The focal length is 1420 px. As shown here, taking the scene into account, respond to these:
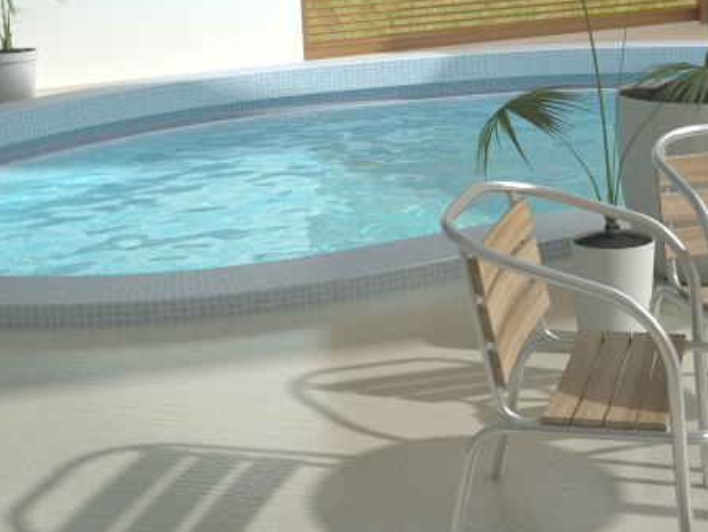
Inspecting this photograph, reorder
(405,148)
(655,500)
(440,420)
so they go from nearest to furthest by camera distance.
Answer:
(655,500) < (440,420) < (405,148)

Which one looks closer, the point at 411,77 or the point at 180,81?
the point at 180,81

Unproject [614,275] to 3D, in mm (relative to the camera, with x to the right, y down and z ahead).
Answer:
(750, 27, 4104)

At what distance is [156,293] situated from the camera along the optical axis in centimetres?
479

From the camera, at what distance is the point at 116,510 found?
3.33 m

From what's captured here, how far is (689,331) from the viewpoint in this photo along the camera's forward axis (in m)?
4.36

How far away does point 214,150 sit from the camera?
9.28 m

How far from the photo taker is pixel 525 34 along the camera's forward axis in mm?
12461

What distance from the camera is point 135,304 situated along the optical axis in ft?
15.5

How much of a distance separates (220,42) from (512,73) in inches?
90.5

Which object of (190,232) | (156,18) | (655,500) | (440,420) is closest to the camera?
(655,500)

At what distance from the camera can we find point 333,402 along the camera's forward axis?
393cm

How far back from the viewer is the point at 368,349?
4356 millimetres

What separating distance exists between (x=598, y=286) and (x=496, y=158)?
5.99 metres

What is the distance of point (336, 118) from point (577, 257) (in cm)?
629

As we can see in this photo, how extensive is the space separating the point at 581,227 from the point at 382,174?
298cm

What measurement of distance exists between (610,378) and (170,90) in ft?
24.6

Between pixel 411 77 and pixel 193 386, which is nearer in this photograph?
pixel 193 386

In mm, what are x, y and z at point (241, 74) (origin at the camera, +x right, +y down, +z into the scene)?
(-823, -1401, 10382)

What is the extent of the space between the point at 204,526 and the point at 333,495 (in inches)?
12.3

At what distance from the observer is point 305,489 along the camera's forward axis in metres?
3.39

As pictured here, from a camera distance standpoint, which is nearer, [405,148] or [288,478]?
[288,478]

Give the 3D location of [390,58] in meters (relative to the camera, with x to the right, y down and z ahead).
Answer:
(0.28, -1.59, 10.86)
